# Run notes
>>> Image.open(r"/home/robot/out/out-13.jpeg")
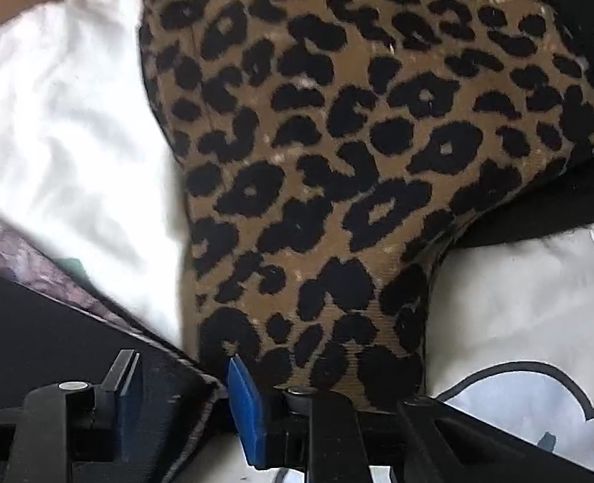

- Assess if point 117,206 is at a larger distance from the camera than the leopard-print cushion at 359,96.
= yes
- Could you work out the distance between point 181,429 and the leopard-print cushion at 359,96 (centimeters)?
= 14.8
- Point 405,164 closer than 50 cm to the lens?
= yes
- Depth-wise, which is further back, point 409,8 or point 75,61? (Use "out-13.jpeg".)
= point 75,61
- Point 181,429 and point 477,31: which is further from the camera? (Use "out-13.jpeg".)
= point 477,31
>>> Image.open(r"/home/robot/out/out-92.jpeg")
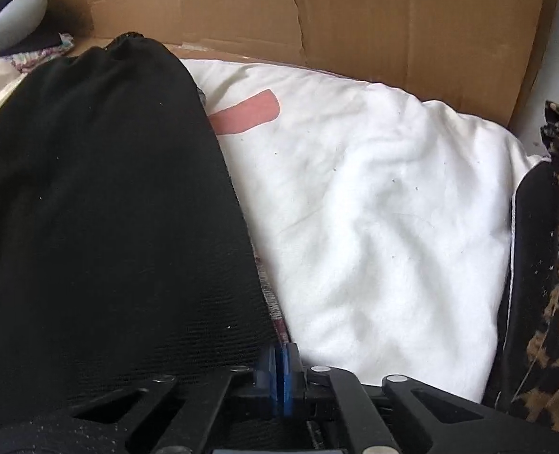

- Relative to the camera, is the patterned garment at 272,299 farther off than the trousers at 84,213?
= no
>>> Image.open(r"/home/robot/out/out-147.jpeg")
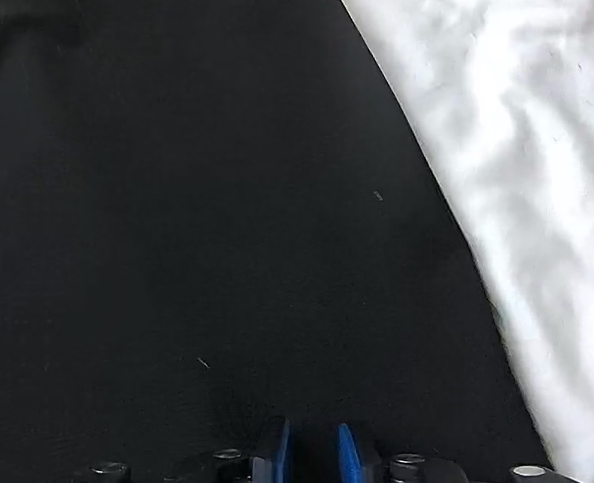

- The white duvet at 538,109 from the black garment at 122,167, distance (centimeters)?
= 18.3
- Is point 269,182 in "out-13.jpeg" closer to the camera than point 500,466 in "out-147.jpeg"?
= no
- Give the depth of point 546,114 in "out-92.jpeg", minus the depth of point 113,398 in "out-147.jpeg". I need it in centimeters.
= 2.6
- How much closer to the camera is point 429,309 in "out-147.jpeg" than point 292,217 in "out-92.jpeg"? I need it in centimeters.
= 3.3
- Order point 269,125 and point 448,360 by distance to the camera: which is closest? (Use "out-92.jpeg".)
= point 448,360
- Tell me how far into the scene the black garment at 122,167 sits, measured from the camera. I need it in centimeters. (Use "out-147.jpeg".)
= 21.7
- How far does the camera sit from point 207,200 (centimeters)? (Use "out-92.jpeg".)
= 19.8
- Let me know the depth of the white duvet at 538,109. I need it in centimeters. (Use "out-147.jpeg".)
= 23.1
